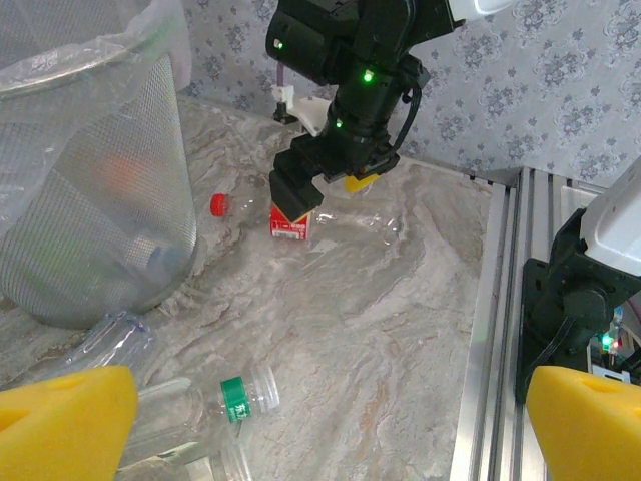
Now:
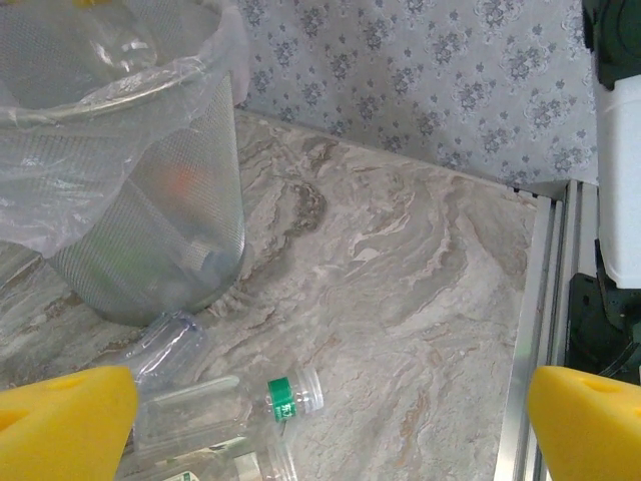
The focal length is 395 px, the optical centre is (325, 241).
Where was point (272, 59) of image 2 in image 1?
[224, 44]
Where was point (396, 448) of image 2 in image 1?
[355, 441]
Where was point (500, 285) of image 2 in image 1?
[456, 272]
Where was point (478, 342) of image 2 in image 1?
[436, 330]
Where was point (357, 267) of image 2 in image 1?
[314, 258]
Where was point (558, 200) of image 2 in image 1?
[512, 187]
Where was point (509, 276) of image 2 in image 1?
[465, 263]
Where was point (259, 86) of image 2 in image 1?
[212, 73]
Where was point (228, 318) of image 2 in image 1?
[180, 316]
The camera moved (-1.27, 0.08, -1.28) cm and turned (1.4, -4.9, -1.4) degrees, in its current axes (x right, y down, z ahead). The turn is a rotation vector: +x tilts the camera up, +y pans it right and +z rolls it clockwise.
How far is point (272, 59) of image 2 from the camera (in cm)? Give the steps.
In image 1: (224, 44)
Lens distortion: small
With the camera's turn undone = (224, 44) rotated by (-1.4, 4.9, 1.4) degrees = (265, 57)
Parallax in x = 265 − 272 = -7 px, too small to triangulate
Estimated depth ≈ 74.7 cm
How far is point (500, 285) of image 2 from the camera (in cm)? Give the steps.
In image 1: (456, 272)
Lens distortion: small
With the camera's turn undone = (456, 272) rotated by (-1.4, 4.9, 1.4) degrees = (494, 287)
Parallax in x = 494 − 500 = -6 px, too small to triangulate
Estimated depth ≈ 49.9 cm
